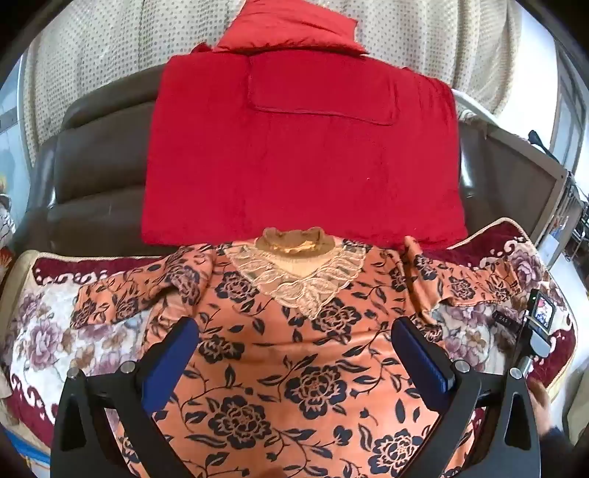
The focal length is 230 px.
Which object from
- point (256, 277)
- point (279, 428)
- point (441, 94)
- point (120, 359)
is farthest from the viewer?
point (441, 94)

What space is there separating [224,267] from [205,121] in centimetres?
32.3

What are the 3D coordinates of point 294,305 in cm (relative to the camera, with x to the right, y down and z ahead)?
(0.2, 7.8, 33.3)

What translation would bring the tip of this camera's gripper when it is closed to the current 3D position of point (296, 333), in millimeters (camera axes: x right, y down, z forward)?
(5, 75, 166)

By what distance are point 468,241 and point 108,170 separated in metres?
0.988

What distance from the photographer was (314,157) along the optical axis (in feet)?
1.500

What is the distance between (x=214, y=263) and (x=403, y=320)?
34.7 cm

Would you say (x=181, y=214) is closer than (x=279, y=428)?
No

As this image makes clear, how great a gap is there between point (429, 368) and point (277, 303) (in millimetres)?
282

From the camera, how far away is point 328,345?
25.7 cm

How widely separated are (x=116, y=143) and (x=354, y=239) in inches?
25.03

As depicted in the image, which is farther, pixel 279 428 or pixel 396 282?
pixel 396 282

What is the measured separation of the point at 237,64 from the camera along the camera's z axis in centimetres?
40.0

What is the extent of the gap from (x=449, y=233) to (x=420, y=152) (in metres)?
0.230

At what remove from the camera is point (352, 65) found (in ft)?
1.378

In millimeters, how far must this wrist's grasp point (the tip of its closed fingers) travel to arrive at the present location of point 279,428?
175

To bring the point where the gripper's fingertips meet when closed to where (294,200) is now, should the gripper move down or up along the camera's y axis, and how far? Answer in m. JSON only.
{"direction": "up", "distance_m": 0.146}

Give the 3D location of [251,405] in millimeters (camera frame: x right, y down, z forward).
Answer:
(-48, 179, 221)

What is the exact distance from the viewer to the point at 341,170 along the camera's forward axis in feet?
1.527

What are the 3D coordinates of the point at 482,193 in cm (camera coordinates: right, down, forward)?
(65.5, -20.8, 56.1)

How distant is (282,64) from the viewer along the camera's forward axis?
1.346 ft

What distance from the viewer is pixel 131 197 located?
41.2cm

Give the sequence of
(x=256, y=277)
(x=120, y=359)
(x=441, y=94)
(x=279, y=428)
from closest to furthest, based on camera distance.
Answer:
1. (x=279, y=428)
2. (x=120, y=359)
3. (x=256, y=277)
4. (x=441, y=94)

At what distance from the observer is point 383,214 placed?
19.03 inches

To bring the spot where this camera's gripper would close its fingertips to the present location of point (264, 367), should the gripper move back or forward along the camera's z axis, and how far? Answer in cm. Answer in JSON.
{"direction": "forward", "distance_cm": 12.6}

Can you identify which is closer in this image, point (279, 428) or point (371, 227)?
point (279, 428)

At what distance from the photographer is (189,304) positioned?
11.02 inches
